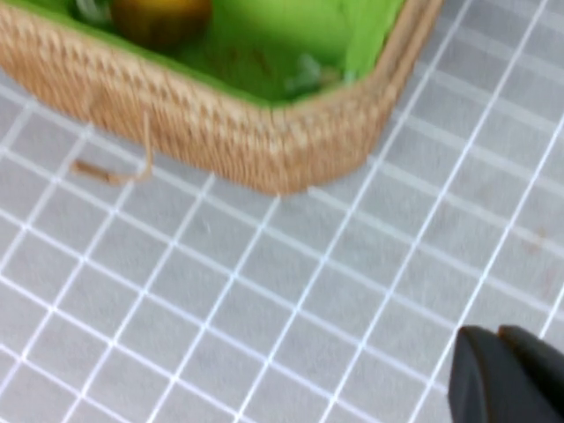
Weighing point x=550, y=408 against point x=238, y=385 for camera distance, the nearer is point x=550, y=408.
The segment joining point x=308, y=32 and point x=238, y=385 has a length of 24.6 cm.
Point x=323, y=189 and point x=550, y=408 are 28.9 cm apart.
